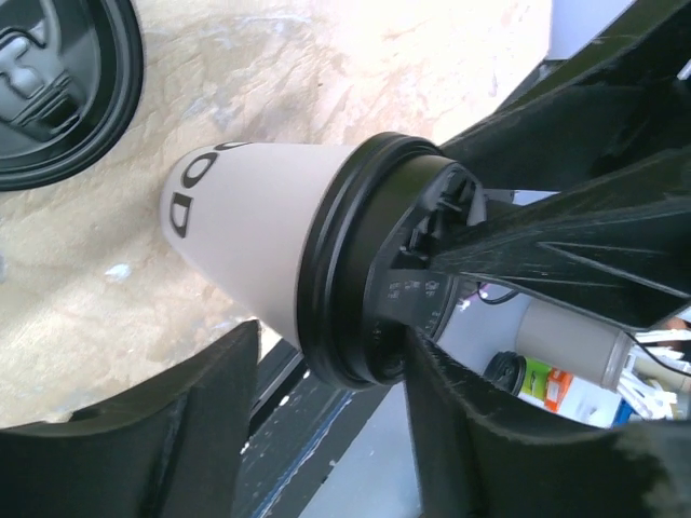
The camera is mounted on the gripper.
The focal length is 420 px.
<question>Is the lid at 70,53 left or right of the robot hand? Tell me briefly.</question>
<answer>For the lid at 70,53, it's left.</answer>
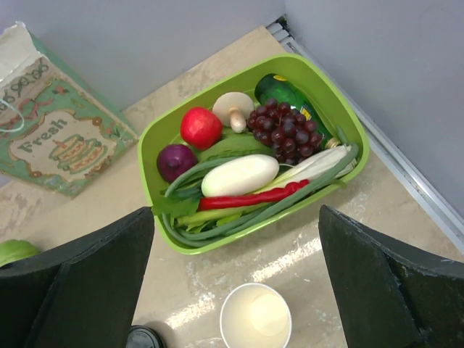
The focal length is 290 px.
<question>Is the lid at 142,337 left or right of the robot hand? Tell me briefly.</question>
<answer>For the lid at 142,337, it's left.</answer>
